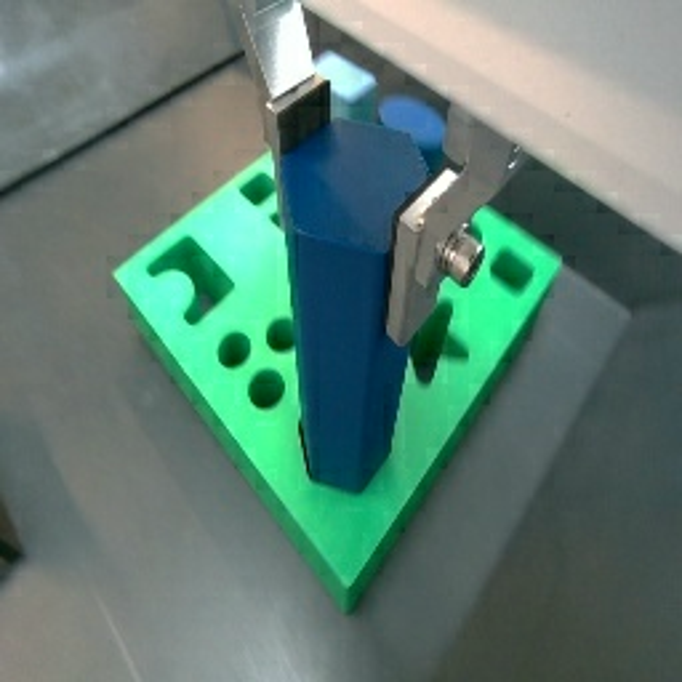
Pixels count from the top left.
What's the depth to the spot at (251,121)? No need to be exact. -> 47 cm.
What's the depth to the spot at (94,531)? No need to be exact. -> 26 cm.
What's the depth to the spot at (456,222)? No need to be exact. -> 11 cm.
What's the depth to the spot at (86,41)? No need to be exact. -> 45 cm.
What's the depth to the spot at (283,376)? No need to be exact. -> 26 cm.
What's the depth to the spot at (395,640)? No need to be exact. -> 23 cm.
